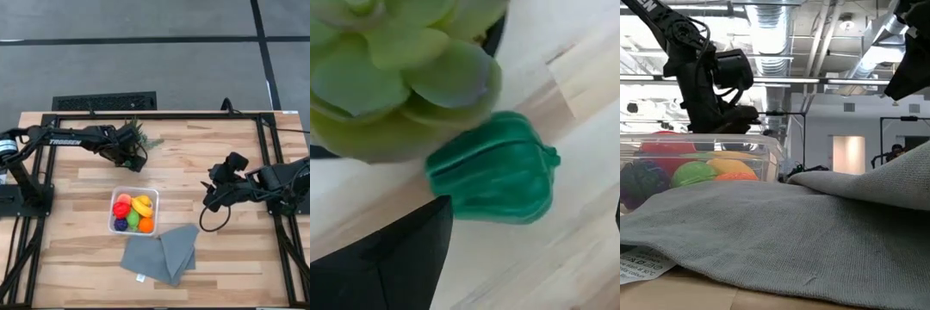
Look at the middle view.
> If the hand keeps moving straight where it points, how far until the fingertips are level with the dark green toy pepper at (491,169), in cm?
0.7 cm
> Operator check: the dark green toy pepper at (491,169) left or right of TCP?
Left
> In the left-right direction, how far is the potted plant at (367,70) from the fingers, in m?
0.040 m left
